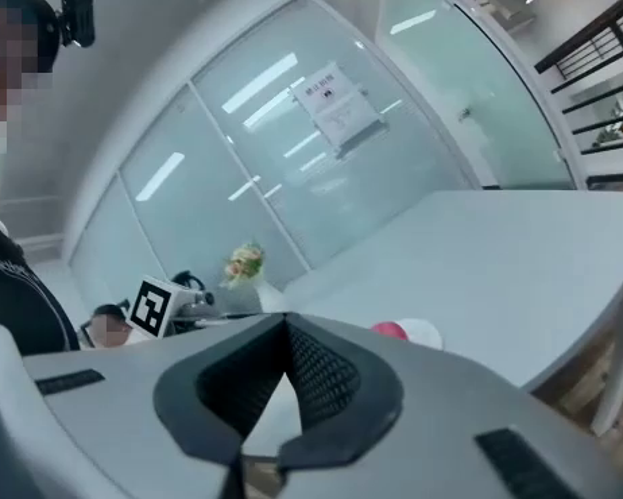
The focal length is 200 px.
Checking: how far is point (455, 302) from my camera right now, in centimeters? 33.2 cm
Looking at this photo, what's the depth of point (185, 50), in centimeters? 102.1 cm
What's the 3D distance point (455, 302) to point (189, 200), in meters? 1.607 m
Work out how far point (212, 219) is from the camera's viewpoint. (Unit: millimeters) 1339 mm
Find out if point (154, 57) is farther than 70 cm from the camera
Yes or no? yes
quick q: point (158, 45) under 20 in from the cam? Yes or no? no
